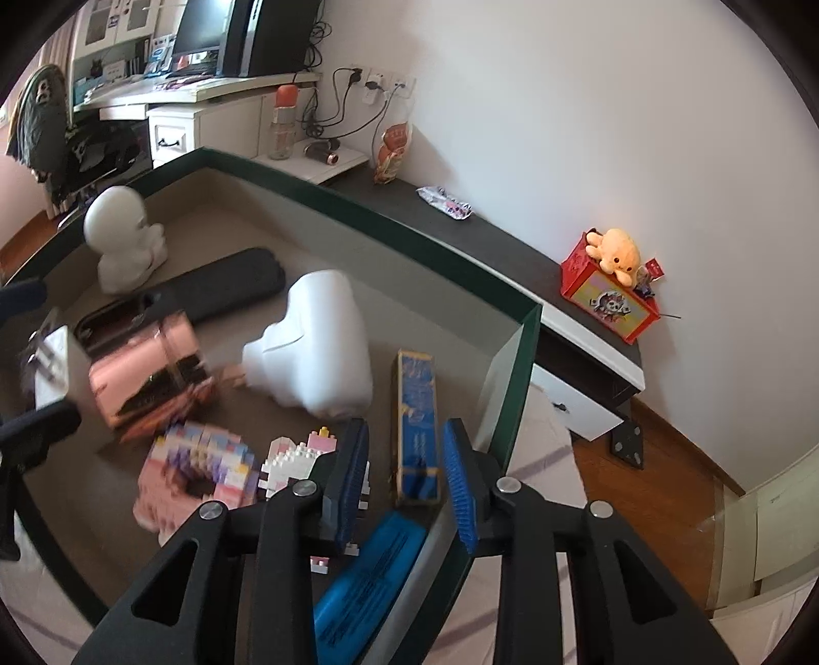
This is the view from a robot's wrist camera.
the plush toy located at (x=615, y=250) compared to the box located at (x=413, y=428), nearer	the box
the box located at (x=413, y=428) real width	2 cm
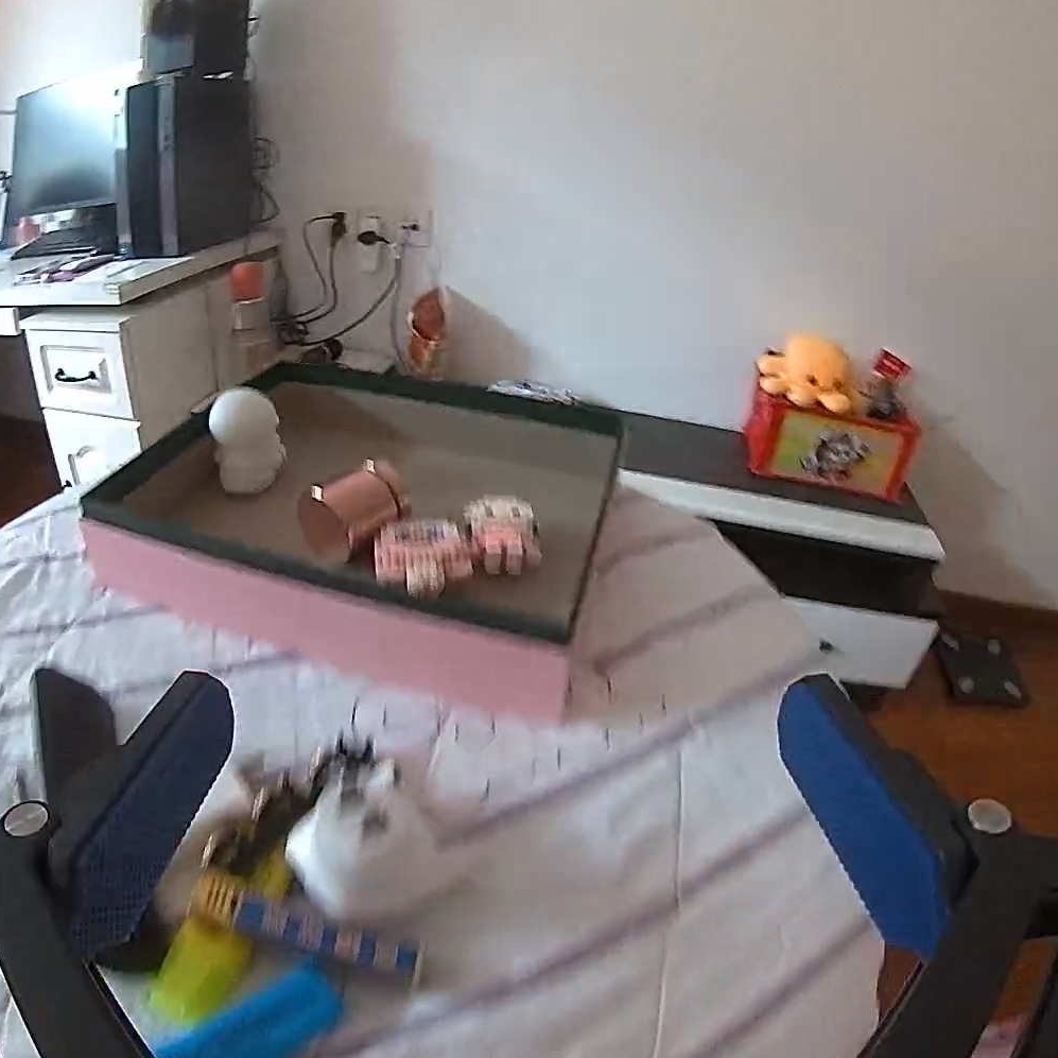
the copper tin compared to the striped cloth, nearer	the striped cloth
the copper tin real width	4 cm
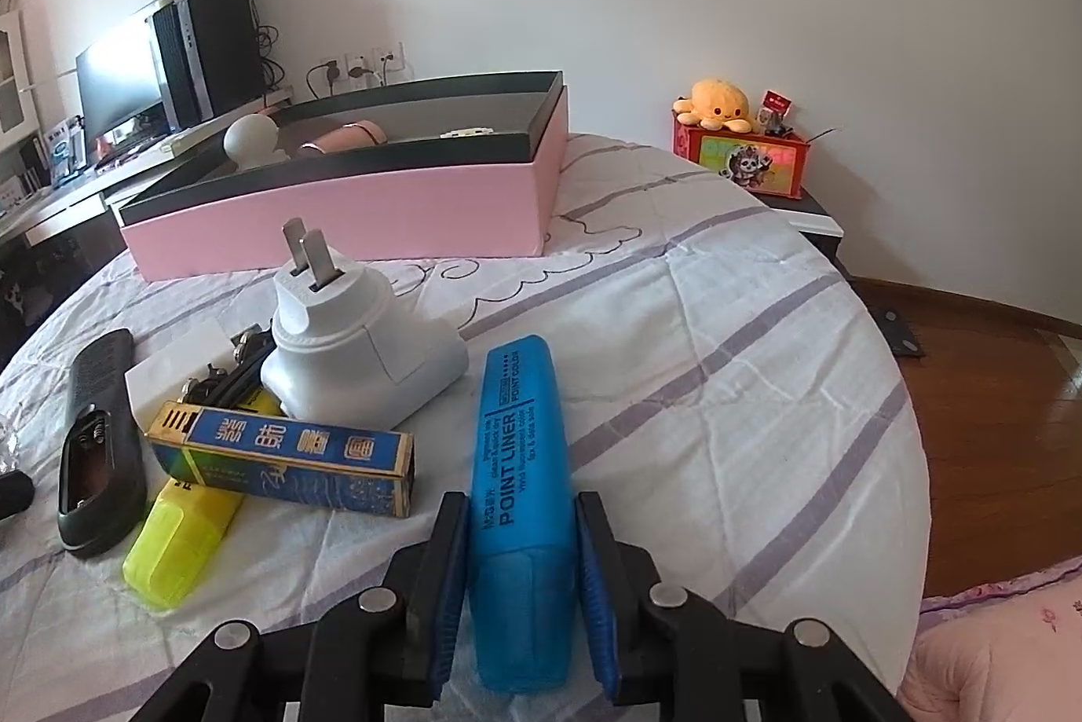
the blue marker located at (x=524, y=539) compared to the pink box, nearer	the blue marker
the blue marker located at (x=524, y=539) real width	2 cm
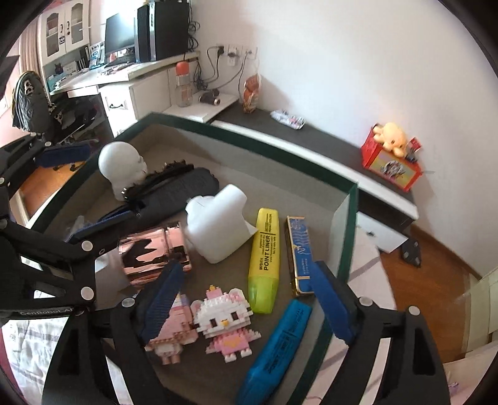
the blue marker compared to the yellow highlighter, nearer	the blue marker
